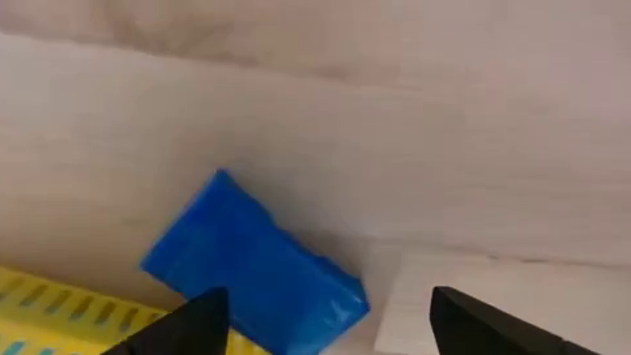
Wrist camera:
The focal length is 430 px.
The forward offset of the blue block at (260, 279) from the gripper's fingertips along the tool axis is 1.1 cm.
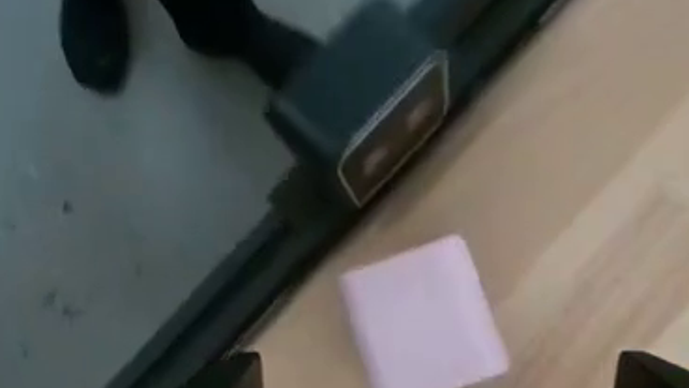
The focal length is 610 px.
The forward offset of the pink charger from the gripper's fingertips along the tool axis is 6.6 cm.
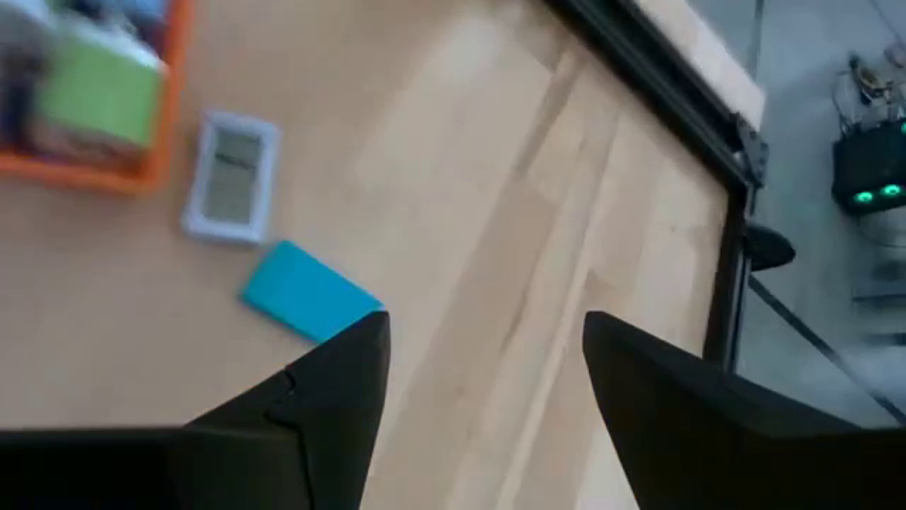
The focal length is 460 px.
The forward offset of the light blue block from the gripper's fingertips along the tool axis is 10.8 cm.
